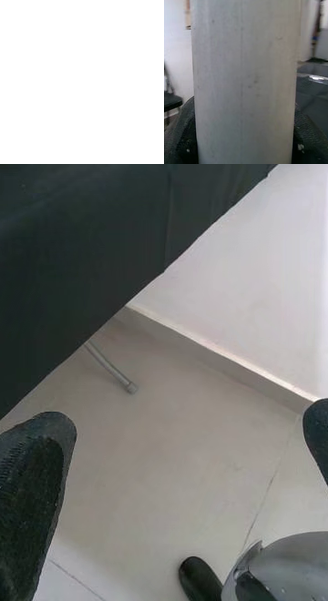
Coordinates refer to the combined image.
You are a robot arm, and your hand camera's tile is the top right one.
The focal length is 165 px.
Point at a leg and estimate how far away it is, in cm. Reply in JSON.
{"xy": [244, 82], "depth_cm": 5.4}
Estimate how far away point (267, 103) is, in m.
0.06
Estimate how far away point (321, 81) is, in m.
0.56
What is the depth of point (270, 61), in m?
0.06
